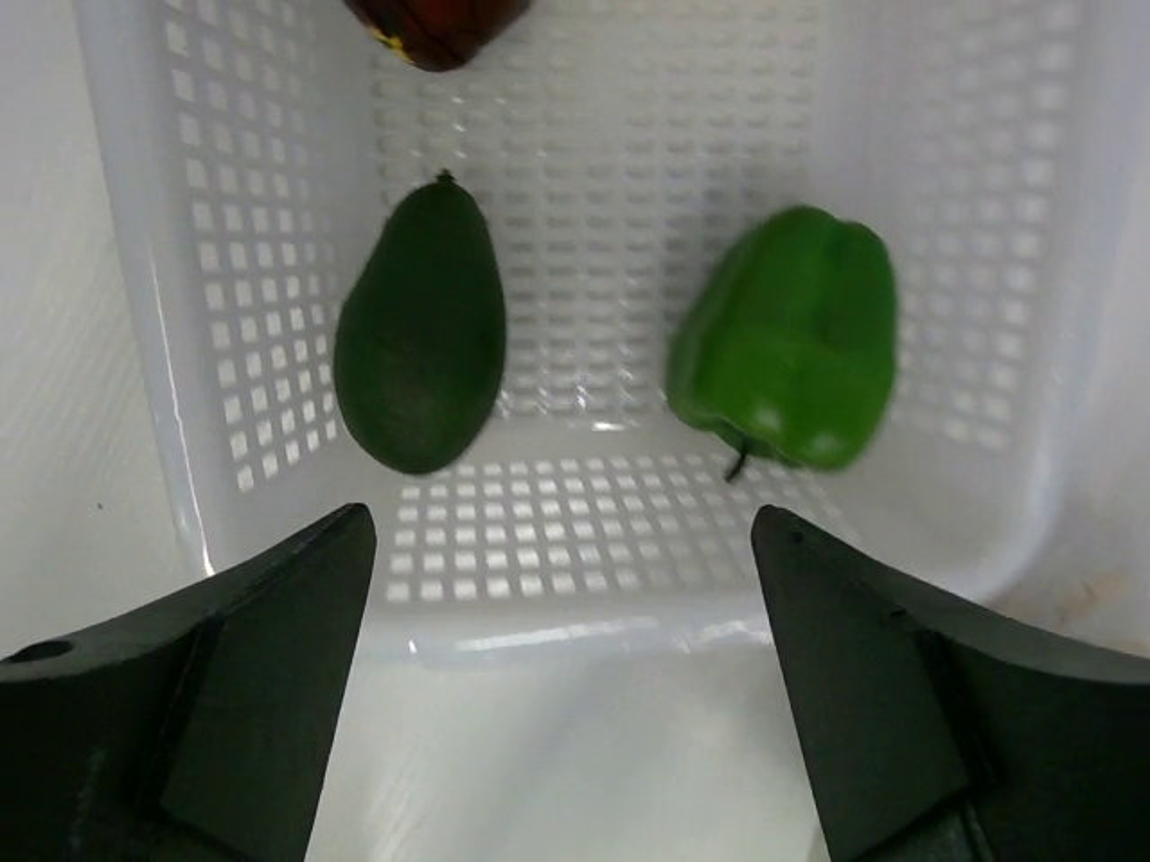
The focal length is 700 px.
| width (the dark avocado near (417, 334)) | 5.5 cm |
| the dark avocado near (417, 334) measured length | 10.4 cm |
| the white perforated tray near (592, 519) distance from the green pepper near (784, 342) | 9.1 cm |
